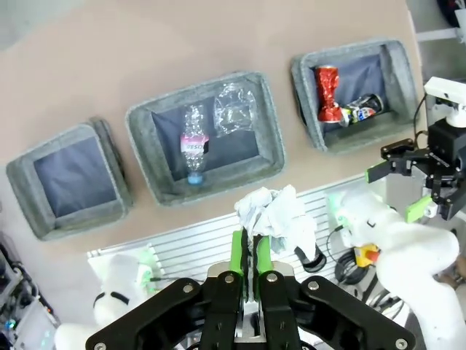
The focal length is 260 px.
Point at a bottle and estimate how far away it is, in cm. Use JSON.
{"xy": [194, 138], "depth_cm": 52.4}
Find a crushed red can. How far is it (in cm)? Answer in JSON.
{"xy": [328, 78], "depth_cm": 51.9}
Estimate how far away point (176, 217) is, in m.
0.629
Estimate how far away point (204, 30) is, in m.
0.503
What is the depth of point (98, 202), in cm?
58.7
